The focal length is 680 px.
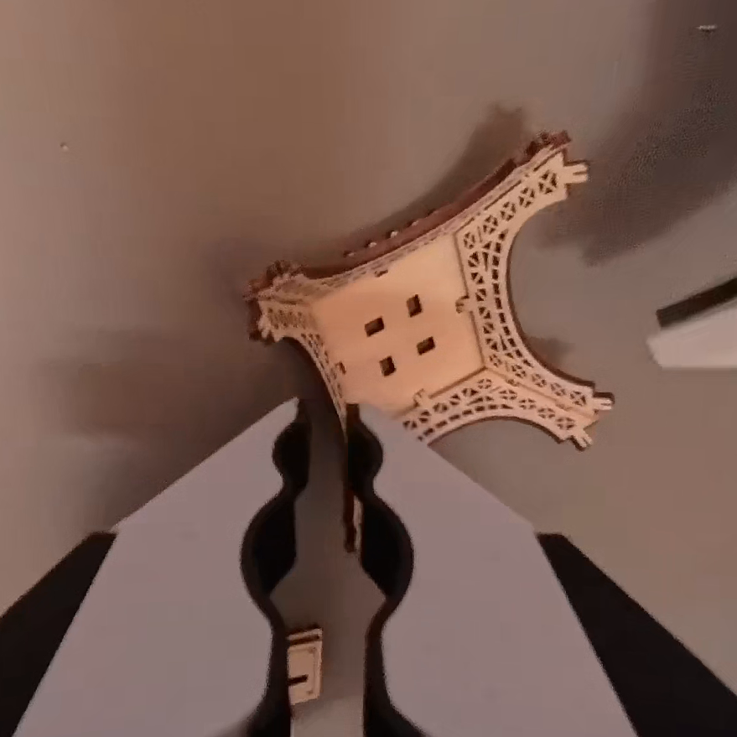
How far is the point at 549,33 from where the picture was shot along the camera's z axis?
0.531 feet

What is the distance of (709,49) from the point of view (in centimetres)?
18.1

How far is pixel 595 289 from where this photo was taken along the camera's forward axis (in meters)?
0.19

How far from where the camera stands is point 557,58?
0.17m

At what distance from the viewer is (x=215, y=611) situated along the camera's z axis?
7.8cm

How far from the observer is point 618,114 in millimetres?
176
